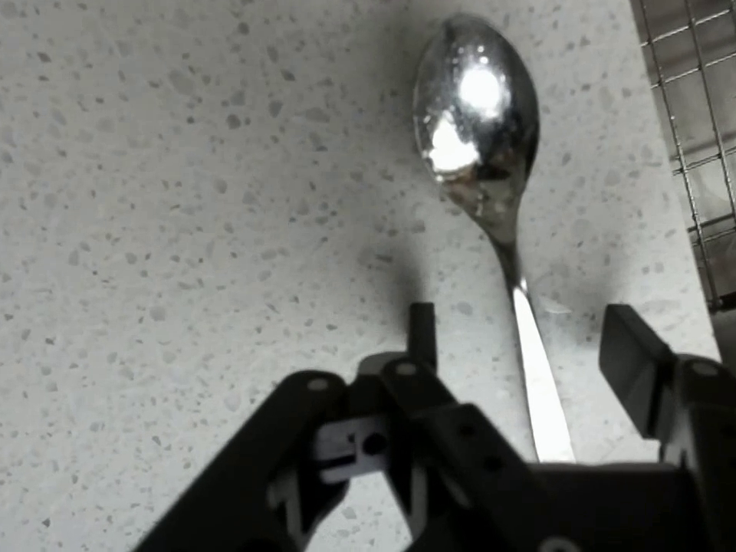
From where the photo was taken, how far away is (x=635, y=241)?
160mm

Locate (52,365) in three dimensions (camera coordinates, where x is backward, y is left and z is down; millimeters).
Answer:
(-182, 96, 28)

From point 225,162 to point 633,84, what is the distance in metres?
0.115

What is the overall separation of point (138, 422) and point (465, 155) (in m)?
0.132

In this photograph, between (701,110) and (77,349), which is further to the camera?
(701,110)

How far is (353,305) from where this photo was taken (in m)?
0.171

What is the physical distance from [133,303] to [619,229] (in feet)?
0.480

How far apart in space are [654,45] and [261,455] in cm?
36.8

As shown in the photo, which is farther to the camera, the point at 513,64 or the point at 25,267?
the point at 25,267

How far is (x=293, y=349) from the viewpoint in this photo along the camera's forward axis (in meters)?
0.176

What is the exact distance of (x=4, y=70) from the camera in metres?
0.160

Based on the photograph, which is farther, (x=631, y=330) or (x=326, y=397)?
(x=631, y=330)

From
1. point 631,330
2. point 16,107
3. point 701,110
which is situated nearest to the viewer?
point 631,330

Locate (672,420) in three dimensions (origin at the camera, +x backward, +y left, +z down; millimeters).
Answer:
(-113, -64, 30)

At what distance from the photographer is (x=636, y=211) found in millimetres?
158

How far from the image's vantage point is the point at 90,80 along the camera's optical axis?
0.159m

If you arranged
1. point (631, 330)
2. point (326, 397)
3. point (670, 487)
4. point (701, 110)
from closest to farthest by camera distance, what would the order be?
point (670, 487) < point (326, 397) < point (631, 330) < point (701, 110)

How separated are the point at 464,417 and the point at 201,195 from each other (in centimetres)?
10.5

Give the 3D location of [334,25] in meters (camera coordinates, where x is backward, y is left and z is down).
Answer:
(-0.151, 0.009, -0.067)

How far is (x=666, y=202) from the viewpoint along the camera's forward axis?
157 millimetres

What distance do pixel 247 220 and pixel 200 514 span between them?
97 mm

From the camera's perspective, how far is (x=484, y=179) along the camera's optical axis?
0.145 metres

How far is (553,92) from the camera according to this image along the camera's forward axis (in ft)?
0.496
